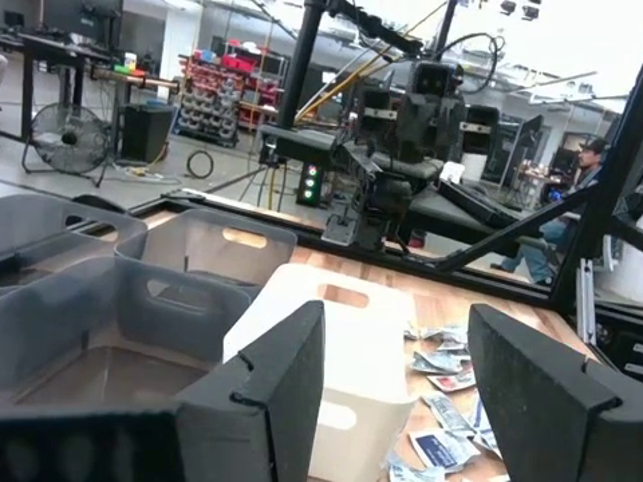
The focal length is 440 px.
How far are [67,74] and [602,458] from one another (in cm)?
439.8

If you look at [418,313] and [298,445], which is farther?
[418,313]

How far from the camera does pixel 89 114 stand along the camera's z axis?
3591 mm

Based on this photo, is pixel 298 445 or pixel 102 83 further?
pixel 102 83

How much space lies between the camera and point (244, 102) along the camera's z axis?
443.1 centimetres

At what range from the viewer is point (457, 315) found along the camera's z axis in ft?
2.138

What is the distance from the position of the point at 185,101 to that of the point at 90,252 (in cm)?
433.4

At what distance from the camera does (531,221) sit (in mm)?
766

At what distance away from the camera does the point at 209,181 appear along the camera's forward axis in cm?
388.5

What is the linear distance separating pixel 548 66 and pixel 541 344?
472.9 cm

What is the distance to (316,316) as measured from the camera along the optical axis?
0.097 m

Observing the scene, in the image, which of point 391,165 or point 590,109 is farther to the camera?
point 590,109

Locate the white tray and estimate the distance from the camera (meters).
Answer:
(358, 322), 0.419 meters

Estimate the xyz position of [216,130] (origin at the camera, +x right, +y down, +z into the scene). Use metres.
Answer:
(-1.059, -1.129, 4.553)

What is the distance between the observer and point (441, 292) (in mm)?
715

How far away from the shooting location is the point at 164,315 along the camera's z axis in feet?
1.407

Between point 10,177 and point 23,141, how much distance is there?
53.6cm

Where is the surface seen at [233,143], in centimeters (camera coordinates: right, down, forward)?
(-89.0, -100.2, 458.4)
